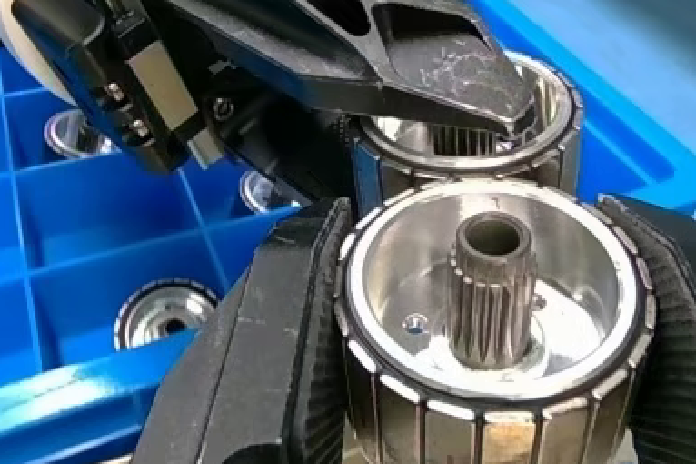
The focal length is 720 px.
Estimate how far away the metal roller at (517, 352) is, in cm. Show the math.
Actual size ≈ 2.9 cm
Opposite edges: (344, 335), (639, 365)
Size in the image = √((639 − 344)² + (365 − 335)²) = 297 px
Depth = focal length × actual size / size in the image = 720 × 2.9 / 297 = 7.0 cm
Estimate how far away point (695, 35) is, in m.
0.49
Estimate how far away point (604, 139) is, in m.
0.30
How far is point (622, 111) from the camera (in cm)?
29.7
